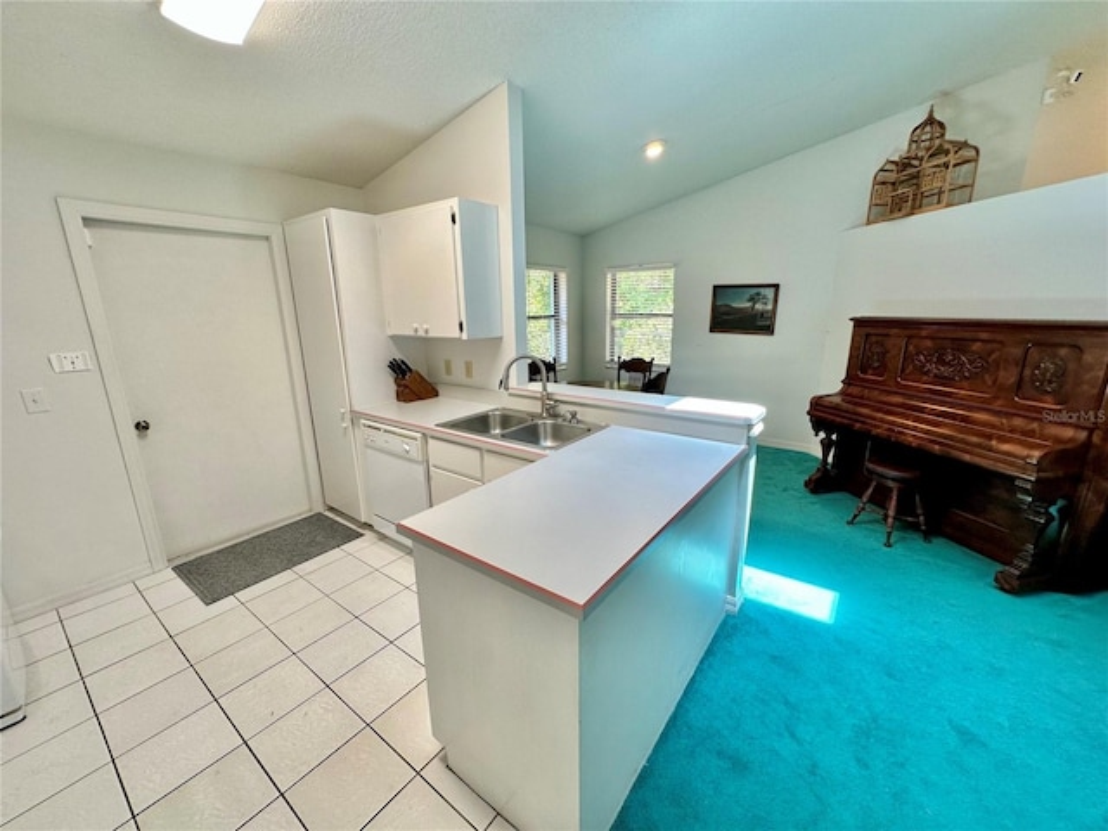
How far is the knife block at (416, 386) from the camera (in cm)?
306.8
